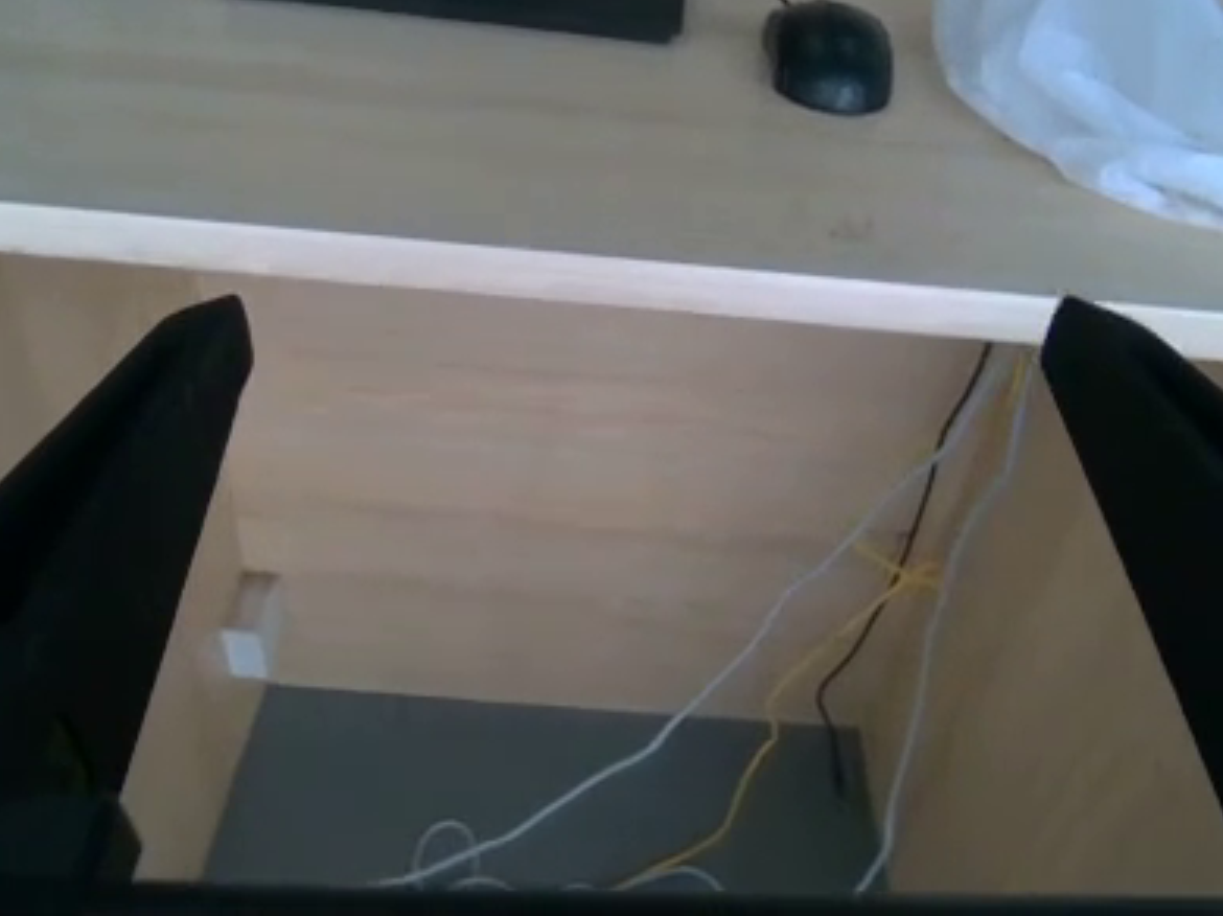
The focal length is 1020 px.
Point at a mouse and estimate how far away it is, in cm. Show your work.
Location: (826, 39)
Endpoints: (769, 58), (892, 58)
Size in pixels = 892 - 769 = 123 px
Actual size ~ 5.0 cm
Depth = focal length * actual size / size in pixels = 1020 * 5.0 / 123 = 41.5 cm
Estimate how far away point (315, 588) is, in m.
1.08
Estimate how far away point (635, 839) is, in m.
1.05
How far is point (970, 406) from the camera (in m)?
0.86
